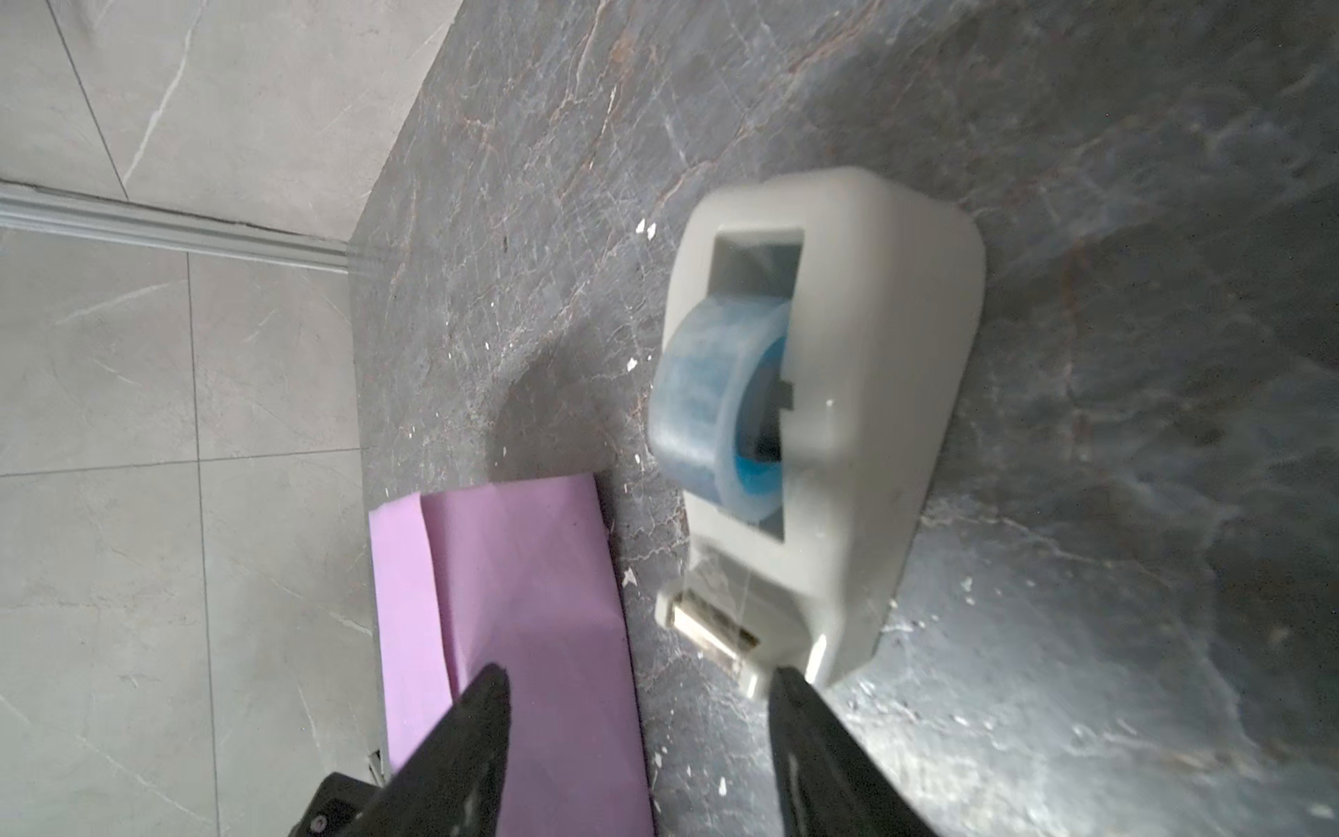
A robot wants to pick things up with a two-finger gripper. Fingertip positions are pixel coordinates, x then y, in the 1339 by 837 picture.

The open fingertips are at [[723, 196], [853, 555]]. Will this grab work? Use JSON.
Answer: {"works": false, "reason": "slips"}

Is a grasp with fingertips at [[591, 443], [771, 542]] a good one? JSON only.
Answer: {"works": false, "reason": "slips"}

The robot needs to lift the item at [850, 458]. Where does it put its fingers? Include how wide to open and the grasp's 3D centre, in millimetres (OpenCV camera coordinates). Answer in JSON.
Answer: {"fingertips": [[665, 299], [981, 458]], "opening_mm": 88, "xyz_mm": [33, -14, 111]}

